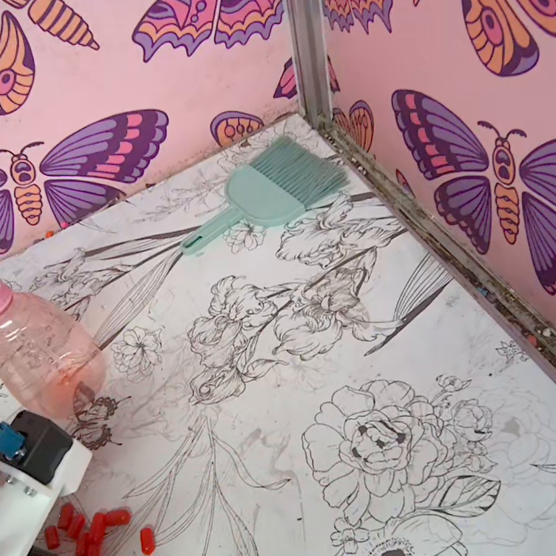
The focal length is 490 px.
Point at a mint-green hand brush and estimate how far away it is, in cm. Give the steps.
Position in the image: (284, 180)
Edges: (182, 247), (318, 158)
Span in the image = sqrt((318 - 182)^2 + (247 - 158)^2) = 163 px
True span ≈ 18.6 cm
Depth = focal length * true span / span in the image = 490 * 18.6 / 163 = 55.9 cm
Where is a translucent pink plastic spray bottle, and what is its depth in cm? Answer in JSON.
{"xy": [48, 358], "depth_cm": 41.9}
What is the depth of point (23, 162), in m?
0.62
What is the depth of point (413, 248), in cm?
46.8
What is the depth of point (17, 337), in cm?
40.4
